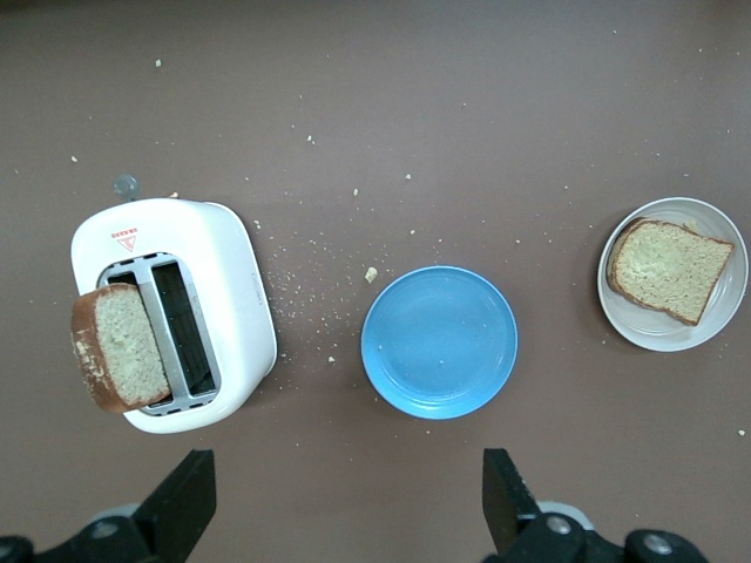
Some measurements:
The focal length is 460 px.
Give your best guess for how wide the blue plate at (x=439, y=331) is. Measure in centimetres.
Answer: Roughly 19.7 centimetres.
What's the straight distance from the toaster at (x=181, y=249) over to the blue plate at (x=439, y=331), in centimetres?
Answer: Estimated: 32.5 centimetres.
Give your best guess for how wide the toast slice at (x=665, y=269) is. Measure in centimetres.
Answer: I'd put it at 14.0 centimetres.
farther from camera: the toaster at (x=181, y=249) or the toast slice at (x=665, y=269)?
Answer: That's the toast slice.
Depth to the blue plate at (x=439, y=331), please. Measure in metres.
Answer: The depth is 0.587 metres.
